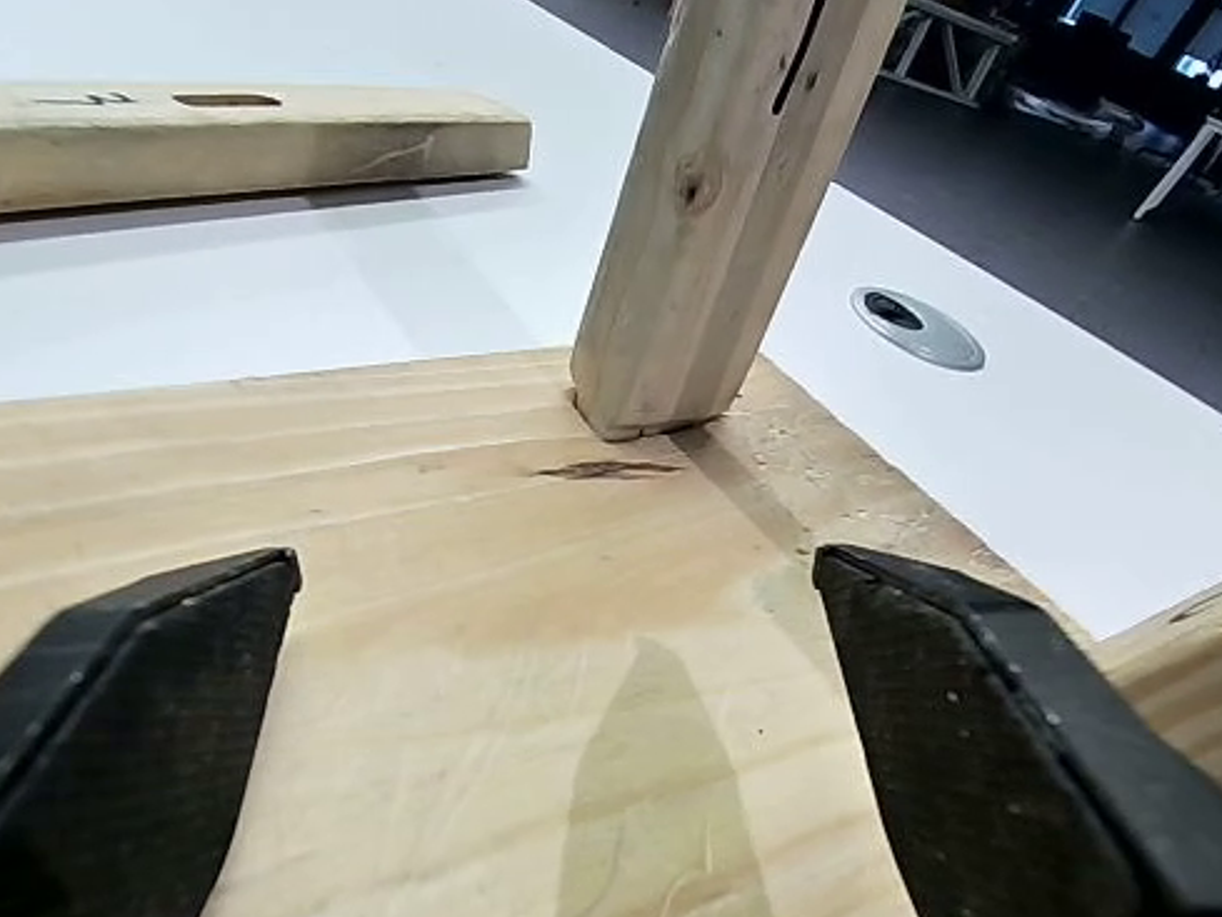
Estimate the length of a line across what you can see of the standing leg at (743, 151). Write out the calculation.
Physical size ~ 3.7 cm
Endpoints: (646, 114), (828, 184)
Size in the image = sqrt((828 - 646)**2 + (184 - 114)**2) = 195 px
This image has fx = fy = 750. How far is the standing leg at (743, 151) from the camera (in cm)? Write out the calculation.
Distance from the camera = focal length * physical size / size in the image = 750 * 3.7 / 195 = 14.2 cm
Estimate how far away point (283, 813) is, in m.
0.095
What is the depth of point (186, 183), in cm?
20.1
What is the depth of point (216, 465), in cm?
13.1
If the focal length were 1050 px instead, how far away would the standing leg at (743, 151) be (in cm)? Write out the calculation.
Distance from the camera = focal length * physical size / size in the image = 1050 * 3.7 / 195 = 19.9 cm
